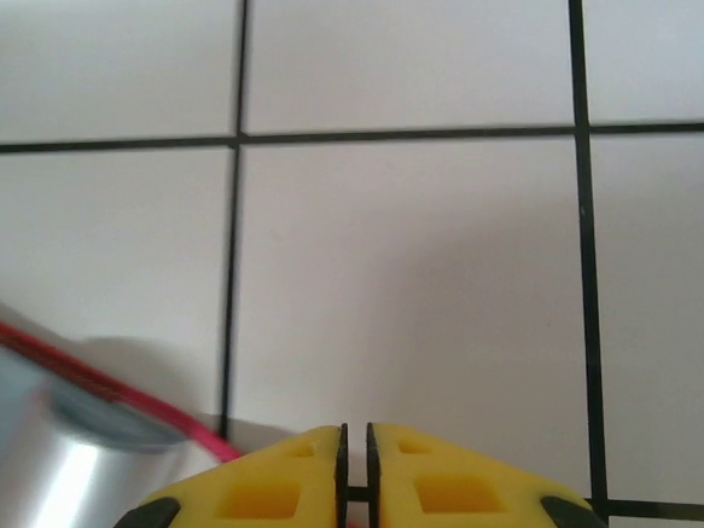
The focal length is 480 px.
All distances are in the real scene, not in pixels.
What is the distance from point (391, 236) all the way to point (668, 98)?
85mm

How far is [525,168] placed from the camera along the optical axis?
0.439 ft

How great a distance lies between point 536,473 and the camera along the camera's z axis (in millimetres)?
122

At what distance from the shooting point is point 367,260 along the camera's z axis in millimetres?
135

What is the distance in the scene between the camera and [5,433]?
0.134 meters

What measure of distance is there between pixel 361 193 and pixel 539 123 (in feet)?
0.177

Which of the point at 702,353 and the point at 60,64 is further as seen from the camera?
the point at 60,64

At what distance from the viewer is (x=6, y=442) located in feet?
0.436

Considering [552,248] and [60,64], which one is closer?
[552,248]

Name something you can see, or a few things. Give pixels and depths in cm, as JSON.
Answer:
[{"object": "holder", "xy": [103, 379], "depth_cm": 13.7}]

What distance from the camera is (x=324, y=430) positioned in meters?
0.086

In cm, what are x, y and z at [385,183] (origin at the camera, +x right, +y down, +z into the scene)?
(1.0, -2.3, 13.8)

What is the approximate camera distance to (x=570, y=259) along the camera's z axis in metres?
0.129

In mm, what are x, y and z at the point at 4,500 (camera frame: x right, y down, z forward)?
(-94, 64, 126)

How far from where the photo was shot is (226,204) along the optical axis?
14.2cm

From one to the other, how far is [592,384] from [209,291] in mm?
108

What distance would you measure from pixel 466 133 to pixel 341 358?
2.88 inches
